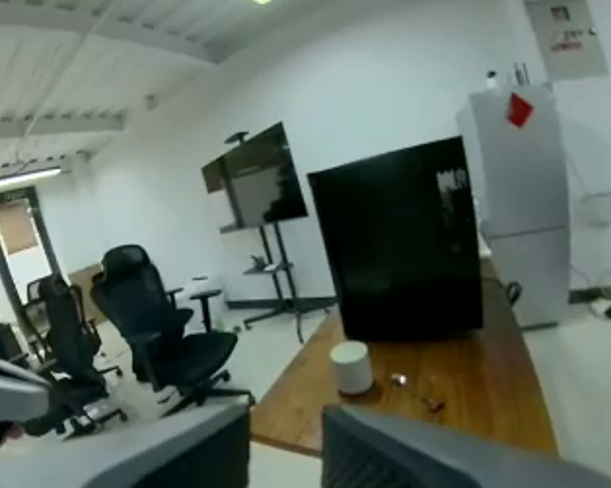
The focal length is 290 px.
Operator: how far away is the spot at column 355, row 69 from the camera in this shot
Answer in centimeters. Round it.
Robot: roughly 221 centimeters
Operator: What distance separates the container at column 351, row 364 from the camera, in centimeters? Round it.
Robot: roughly 56 centimeters
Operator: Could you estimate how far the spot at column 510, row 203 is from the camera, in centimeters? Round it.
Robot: roughly 152 centimeters
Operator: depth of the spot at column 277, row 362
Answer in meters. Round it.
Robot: roughly 2.07 meters
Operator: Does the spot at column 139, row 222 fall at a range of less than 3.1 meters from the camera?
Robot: no
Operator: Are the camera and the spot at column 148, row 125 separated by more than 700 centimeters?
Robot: no
